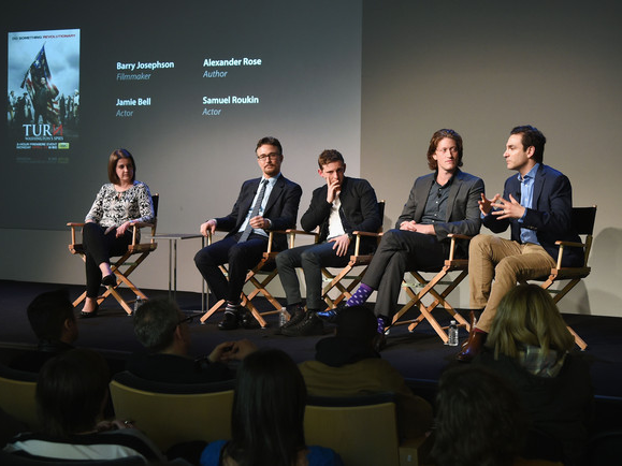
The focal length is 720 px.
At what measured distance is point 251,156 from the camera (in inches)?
268

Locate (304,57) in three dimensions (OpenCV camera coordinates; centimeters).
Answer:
(-6, -161, 661)

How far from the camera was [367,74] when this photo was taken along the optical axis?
639 cm

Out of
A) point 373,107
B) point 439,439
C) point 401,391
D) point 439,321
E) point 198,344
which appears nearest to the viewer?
point 439,439

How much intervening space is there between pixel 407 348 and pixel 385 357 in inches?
12.0

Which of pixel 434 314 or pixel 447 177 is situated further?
pixel 434 314

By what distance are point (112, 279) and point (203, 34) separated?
2831 mm

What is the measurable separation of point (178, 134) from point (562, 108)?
357 cm

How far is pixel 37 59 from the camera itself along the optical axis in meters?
7.45

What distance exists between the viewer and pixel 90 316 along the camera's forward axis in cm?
547

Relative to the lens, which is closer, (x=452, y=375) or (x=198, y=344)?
(x=452, y=375)

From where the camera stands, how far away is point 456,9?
6.05 meters

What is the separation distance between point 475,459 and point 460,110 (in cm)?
499

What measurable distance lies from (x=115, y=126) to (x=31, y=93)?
3.37ft

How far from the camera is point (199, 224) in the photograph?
276 inches

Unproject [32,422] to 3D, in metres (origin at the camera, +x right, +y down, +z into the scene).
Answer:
(-0.85, 0.58, 2.21)

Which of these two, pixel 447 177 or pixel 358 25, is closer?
pixel 447 177

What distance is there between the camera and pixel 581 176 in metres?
5.71

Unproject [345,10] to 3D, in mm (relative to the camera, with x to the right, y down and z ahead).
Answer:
(306, -1986, 6419)

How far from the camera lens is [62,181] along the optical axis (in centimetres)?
748

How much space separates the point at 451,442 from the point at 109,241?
14.7 feet

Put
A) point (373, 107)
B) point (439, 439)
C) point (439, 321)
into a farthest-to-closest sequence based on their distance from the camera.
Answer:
point (373, 107), point (439, 321), point (439, 439)

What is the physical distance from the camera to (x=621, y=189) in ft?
18.4
